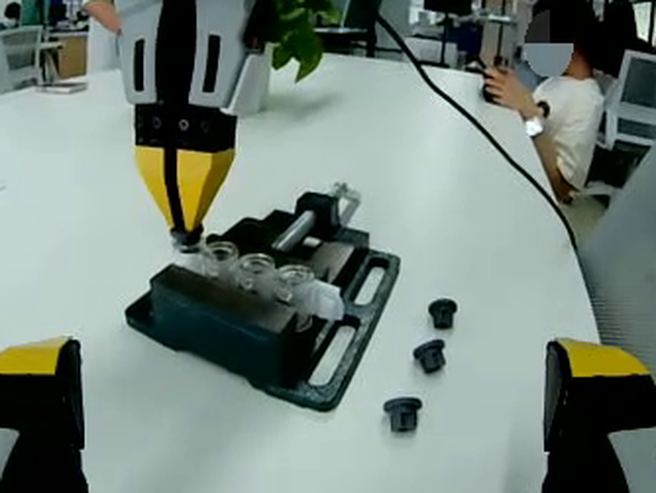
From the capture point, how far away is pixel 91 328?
9.09 inches

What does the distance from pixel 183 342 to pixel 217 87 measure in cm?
14.1

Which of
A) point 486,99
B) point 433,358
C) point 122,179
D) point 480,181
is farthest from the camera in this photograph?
point 486,99

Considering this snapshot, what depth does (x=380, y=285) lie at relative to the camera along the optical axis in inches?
11.52

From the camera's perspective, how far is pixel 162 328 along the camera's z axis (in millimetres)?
226

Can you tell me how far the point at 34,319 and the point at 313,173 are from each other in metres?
0.347

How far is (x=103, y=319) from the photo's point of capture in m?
0.240

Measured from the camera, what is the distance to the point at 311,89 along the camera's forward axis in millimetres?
963

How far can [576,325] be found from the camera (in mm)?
269

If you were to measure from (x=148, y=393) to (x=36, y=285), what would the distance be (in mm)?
139

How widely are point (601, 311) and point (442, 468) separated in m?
0.208

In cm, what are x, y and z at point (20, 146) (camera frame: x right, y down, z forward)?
(-46.5, -13.1, 49.0)

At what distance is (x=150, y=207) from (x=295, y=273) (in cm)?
22.8

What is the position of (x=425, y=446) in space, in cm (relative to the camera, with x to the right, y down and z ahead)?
(4.9, 10.2, 18.8)

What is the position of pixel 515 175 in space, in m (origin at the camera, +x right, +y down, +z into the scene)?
(0.268, -0.091, 0.544)

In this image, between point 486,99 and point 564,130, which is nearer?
point 564,130

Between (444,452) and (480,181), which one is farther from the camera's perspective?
(480,181)

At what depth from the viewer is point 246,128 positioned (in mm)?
636

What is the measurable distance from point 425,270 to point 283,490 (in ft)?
0.691

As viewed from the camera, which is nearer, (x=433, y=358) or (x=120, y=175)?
(x=433, y=358)

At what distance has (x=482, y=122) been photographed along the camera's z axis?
802 mm

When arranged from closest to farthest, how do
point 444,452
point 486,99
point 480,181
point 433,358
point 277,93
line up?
point 444,452 < point 433,358 < point 480,181 < point 277,93 < point 486,99

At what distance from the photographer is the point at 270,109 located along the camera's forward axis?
76.1 centimetres
